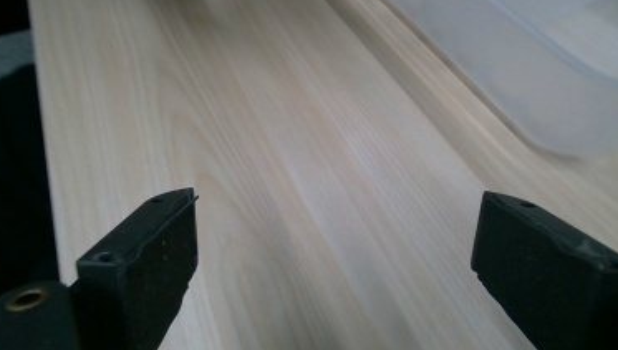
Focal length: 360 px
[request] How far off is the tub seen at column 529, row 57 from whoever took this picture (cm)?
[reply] 14.3 centimeters
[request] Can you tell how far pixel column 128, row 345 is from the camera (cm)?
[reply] 6.3 centimeters
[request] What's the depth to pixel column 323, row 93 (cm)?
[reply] 19.4 centimeters
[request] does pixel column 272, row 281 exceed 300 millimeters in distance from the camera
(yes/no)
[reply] No
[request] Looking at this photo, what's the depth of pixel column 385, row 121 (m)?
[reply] 0.182 meters
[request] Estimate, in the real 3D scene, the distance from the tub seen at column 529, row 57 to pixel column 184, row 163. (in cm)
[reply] 15.6 centimeters
